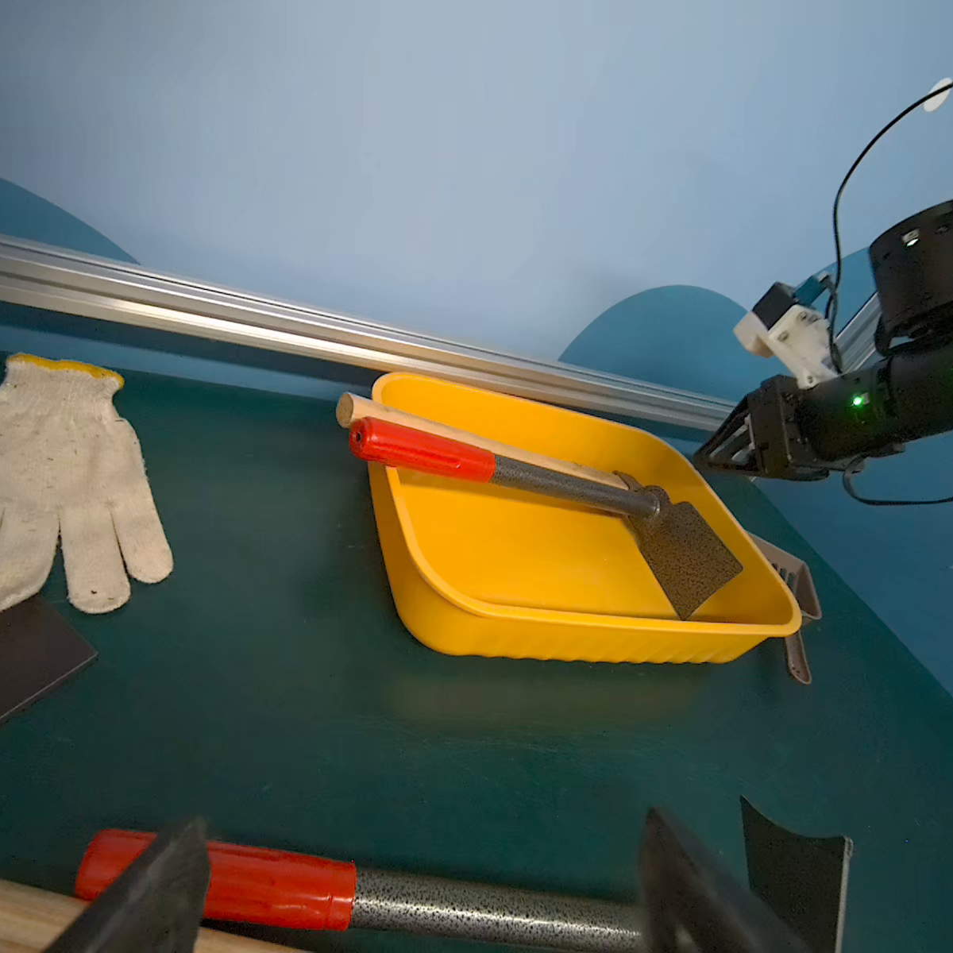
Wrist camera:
is the gripper right of the white work glove seen at <52, 474>

yes

How much reach is still needed along the approach axis to get level with the wood handle seen at <354, 408> (mm)?

272 mm

do i go right to grab the wood handle seen at <354, 408>?

no

Depth reading at the white work glove seen at <52, 474> (mm)?

333 mm

